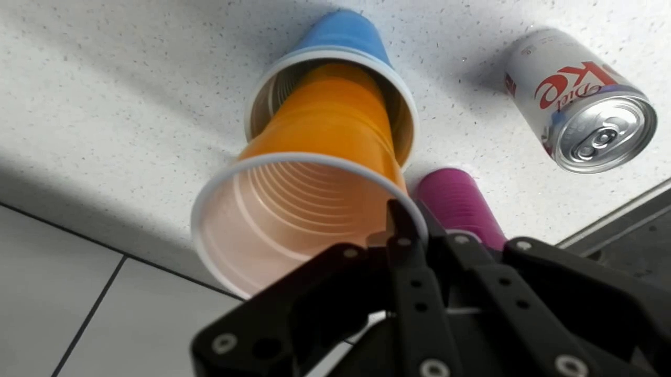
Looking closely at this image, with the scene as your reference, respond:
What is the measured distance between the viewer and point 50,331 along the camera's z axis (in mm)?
380

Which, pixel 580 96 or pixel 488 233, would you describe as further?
pixel 488 233

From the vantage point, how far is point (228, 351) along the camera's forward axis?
83 millimetres

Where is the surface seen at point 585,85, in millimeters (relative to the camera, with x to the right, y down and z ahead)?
(137, -58, 214)

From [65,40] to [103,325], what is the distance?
286 millimetres

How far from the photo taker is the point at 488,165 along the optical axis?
0.356 meters

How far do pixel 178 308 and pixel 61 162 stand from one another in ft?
0.682

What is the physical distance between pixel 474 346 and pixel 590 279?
44mm

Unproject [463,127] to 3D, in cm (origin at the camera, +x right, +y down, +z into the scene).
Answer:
(10.8, -5.3, 33.2)

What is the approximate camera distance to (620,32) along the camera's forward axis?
0.277 meters

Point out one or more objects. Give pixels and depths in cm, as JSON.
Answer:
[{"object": "orange cup", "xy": [314, 188], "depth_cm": 21.4}]

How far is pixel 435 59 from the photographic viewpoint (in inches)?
11.64

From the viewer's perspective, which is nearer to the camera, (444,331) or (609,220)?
(444,331)

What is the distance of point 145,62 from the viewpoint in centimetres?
31.3

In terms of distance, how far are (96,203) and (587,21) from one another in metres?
0.486

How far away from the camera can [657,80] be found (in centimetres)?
29.7

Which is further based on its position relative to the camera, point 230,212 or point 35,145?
point 35,145

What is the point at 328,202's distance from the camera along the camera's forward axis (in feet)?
0.688
